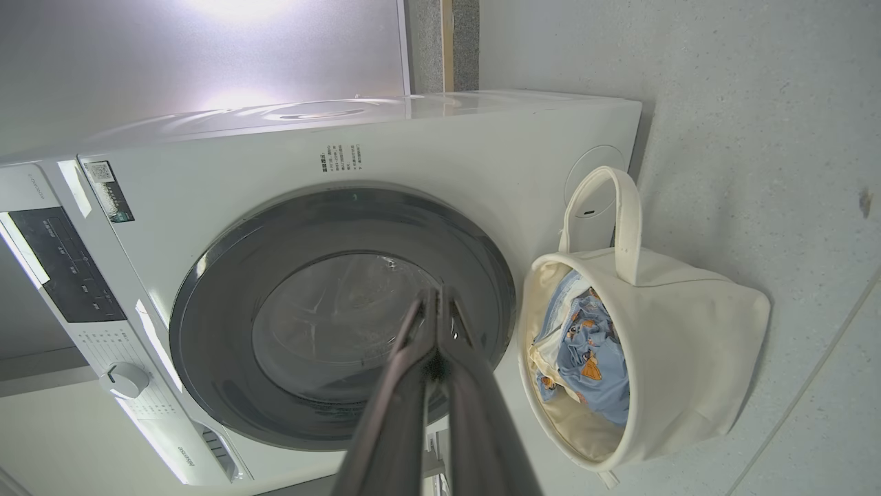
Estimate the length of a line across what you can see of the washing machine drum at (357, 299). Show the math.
Actual span ≈ 45.2 cm
Edges: (189, 392), (482, 231)
Span in pixels = sqrt((482 - 189)^2 + (392 - 231)^2) = 334 px
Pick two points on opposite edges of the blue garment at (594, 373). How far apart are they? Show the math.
Actual span ≈ 16.4 cm
Edges: (571, 304), (610, 421)
Span in pixels = sqrt((610 - 571)^2 + (421 - 304)^2) = 123 px
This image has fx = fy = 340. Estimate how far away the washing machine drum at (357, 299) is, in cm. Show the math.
Depth = focal length * actual span / span in pixels = 340 * 45.2 / 334 = 46.0 cm
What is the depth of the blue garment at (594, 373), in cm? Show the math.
Depth = focal length * actual span / span in pixels = 340 * 16.4 / 123 = 45.3 cm
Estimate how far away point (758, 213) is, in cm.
38.1
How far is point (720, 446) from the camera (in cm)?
46.4
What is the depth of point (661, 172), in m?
0.50
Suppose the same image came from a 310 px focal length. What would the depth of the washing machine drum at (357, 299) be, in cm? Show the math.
Depth = focal length * actual span / span in pixels = 310 * 45.2 / 334 = 42.0 cm
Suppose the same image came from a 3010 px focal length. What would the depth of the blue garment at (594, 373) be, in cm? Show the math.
Depth = focal length * actual span / span in pixels = 3010 * 16.4 / 123 = 401.3 cm
